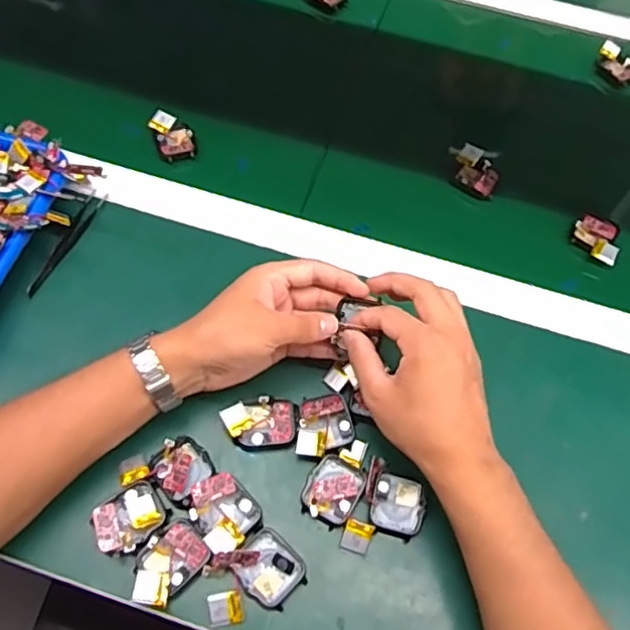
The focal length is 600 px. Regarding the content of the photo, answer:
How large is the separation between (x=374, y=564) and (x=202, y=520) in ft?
0.399

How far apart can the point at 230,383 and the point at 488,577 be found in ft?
0.704

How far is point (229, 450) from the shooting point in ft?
1.454

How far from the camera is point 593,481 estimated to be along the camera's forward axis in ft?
1.474

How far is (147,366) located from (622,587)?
362 millimetres

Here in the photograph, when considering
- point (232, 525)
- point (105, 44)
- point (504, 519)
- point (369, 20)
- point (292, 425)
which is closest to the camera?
point (504, 519)

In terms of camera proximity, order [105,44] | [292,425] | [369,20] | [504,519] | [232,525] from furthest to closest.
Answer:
[105,44], [369,20], [292,425], [232,525], [504,519]

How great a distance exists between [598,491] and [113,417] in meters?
0.354

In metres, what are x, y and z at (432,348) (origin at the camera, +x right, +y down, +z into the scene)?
(0.075, 0.021, 0.380)

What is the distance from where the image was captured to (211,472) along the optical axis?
423 millimetres

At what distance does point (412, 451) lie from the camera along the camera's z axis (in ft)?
1.270

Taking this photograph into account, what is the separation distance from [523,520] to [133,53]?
139.2 cm

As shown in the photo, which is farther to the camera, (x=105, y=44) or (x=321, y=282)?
(x=105, y=44)

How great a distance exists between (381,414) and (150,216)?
29.2 centimetres

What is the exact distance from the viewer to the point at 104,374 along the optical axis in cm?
39.5

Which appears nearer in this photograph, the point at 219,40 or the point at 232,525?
the point at 232,525

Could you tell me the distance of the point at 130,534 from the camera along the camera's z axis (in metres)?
0.398

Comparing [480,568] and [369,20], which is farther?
[369,20]

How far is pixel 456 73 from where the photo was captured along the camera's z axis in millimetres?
1148

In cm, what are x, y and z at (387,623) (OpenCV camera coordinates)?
(4.8, 20.2, 39.2)

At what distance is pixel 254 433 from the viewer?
0.439 metres

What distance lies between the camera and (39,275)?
1.626 ft

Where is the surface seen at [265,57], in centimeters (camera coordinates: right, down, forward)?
(-11.9, -61.5, 143.0)
